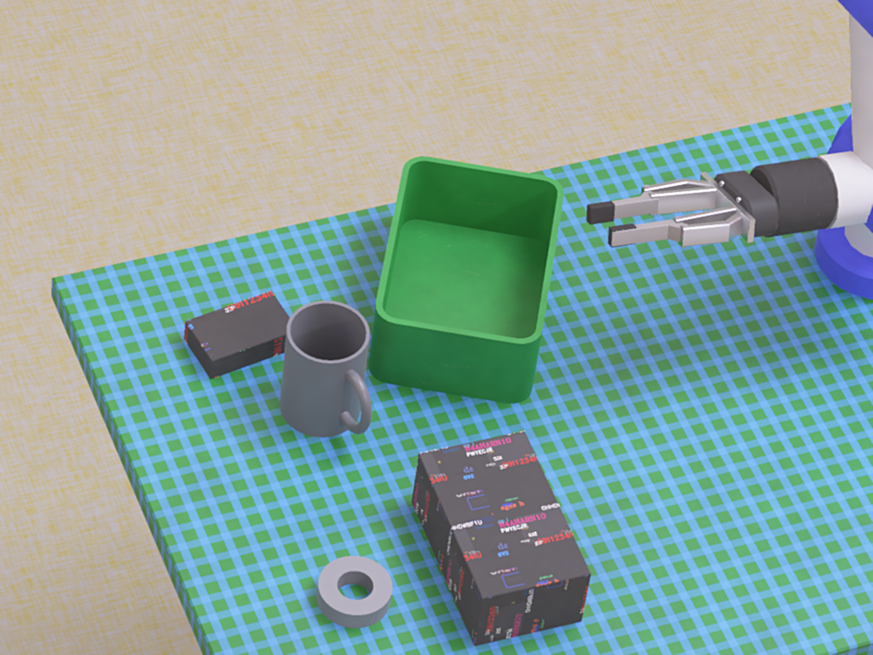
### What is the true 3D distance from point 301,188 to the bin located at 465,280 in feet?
3 ft

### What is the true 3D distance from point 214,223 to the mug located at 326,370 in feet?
4 ft

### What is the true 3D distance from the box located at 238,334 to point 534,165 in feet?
4 ft

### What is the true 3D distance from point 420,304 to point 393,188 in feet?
3 ft

